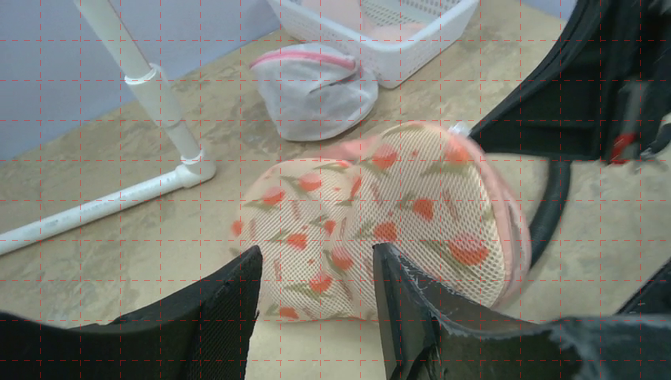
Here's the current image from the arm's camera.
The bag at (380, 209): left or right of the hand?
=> right
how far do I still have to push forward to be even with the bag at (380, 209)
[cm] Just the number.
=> 10.2
